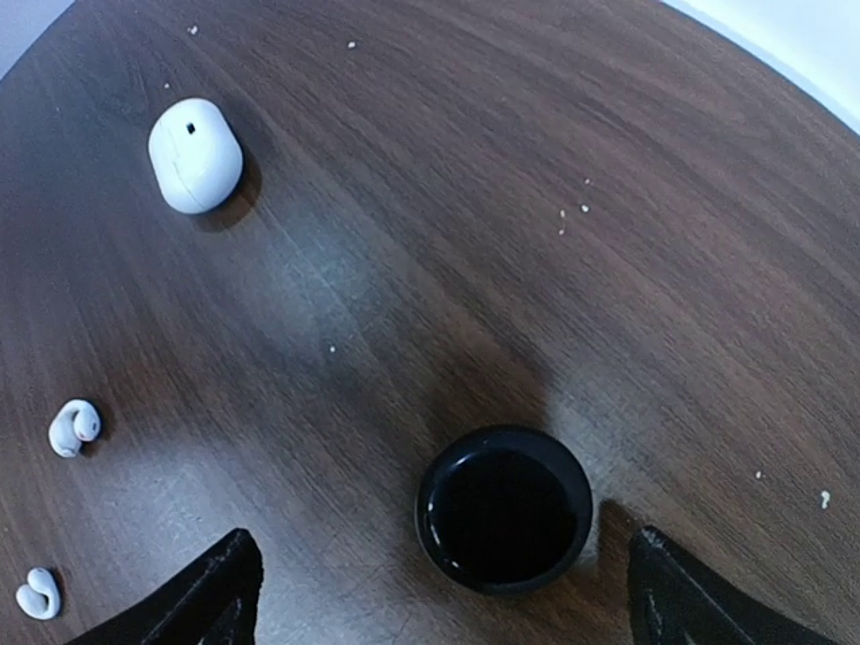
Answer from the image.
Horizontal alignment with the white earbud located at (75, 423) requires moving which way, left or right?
Left

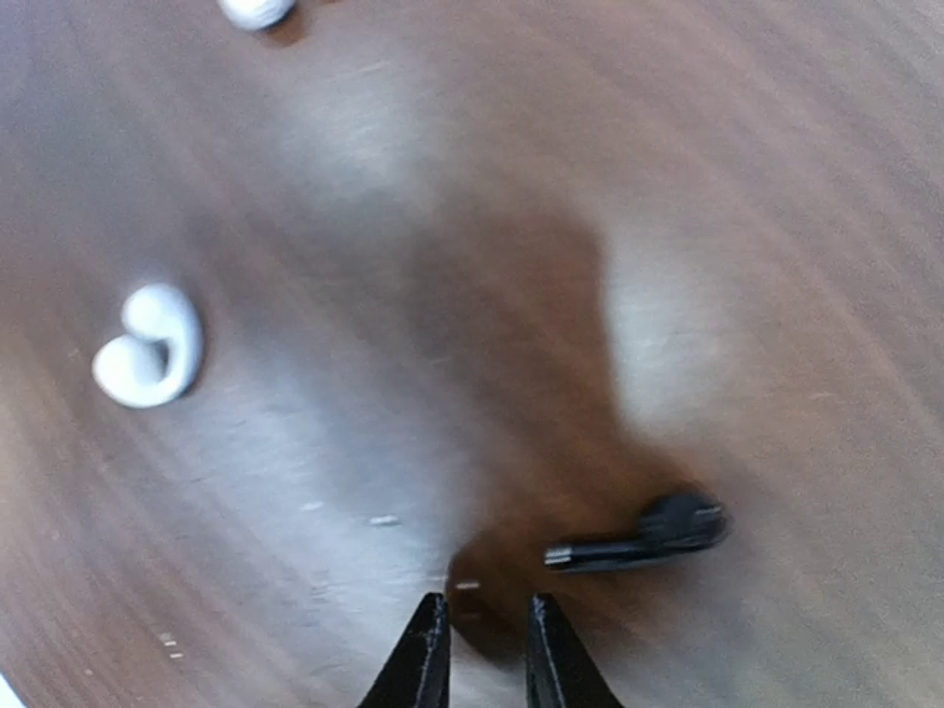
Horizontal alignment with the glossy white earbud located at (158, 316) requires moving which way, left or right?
Left

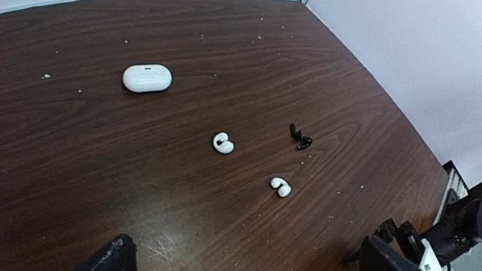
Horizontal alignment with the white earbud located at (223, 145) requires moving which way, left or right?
Left

